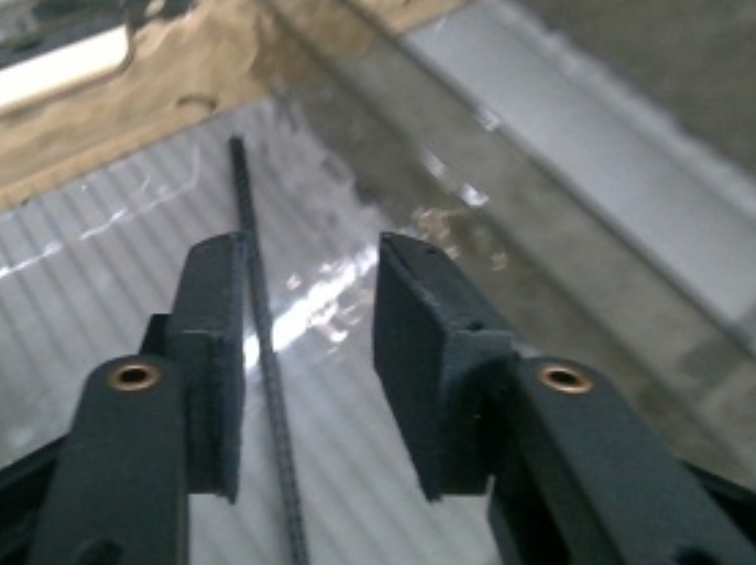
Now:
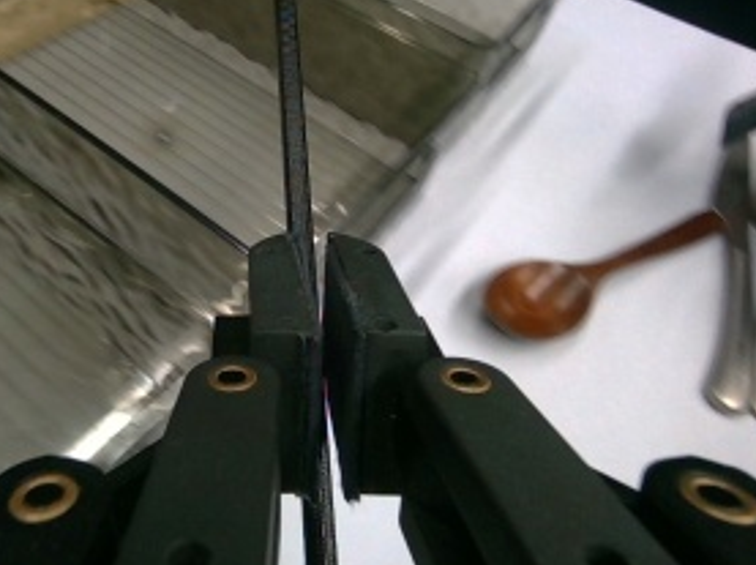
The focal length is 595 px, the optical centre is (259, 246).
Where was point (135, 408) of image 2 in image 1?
hidden
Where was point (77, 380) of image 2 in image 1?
hidden
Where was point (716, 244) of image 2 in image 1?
out of view
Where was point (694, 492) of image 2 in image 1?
on the gripper
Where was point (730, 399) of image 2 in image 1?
out of view
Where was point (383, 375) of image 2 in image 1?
on the gripper
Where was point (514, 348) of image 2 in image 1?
out of view
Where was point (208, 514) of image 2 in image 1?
on the gripper
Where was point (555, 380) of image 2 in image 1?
out of view
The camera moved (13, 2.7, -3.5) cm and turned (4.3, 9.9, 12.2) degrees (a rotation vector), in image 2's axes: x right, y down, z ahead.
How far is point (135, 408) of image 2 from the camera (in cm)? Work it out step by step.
In image 1: hidden, so can't triangulate
Depth by eye ≈ 23.5 cm
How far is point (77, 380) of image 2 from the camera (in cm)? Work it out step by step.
In image 1: hidden, so can't triangulate
Depth by eye ≈ 24.0 cm
